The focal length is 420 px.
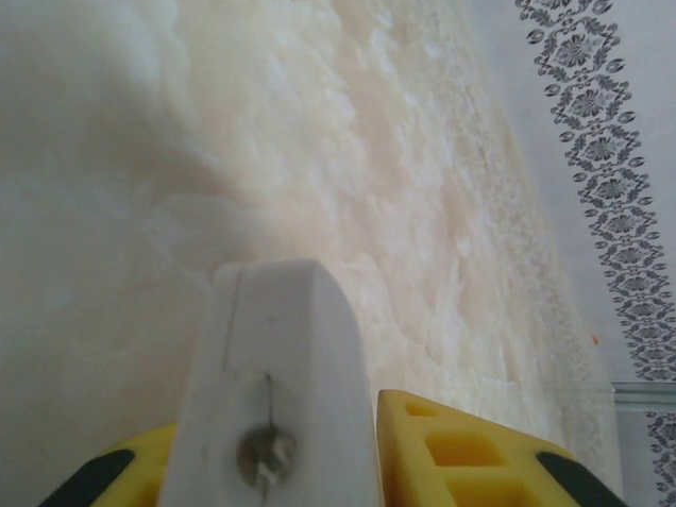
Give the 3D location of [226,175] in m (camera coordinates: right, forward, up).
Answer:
(-0.034, 0.128, 0.024)

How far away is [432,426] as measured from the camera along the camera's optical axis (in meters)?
0.072

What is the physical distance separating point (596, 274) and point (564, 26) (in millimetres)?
356

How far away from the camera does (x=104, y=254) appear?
0.095 metres

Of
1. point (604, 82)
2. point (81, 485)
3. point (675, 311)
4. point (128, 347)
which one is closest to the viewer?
point (81, 485)

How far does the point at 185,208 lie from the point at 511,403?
0.273 meters

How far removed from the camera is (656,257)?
55.0 centimetres

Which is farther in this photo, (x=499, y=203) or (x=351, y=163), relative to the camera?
(x=499, y=203)

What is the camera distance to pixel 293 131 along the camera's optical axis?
15.7 centimetres

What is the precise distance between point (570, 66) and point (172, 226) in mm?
450

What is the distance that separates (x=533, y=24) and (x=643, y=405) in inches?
27.18

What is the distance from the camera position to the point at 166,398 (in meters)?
0.101

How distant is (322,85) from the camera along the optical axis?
0.583ft

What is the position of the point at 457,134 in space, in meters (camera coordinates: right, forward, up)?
(0.086, 0.303, 0.086)

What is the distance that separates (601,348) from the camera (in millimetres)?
710

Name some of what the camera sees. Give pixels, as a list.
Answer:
- remote control (280, 349)

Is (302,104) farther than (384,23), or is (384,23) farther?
(384,23)

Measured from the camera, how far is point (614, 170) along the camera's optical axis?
482mm
